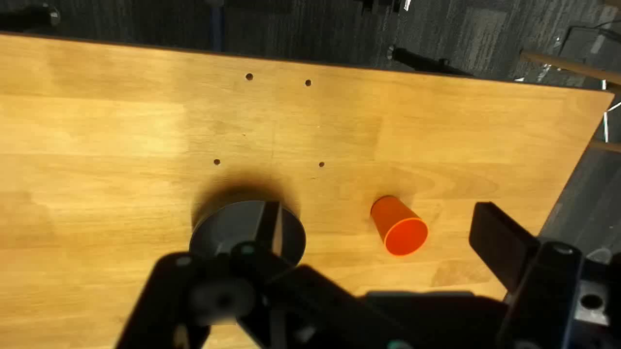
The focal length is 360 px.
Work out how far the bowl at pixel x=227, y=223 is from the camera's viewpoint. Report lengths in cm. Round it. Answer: 56 centimeters
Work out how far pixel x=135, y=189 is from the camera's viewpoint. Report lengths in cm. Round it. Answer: 51 centimeters
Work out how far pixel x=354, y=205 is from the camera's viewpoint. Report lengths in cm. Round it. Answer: 61 centimeters
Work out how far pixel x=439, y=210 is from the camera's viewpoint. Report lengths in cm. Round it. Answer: 66 centimeters
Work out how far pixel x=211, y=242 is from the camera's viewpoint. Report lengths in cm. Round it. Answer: 55 centimeters
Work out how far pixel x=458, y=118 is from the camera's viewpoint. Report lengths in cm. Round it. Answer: 57 centimeters
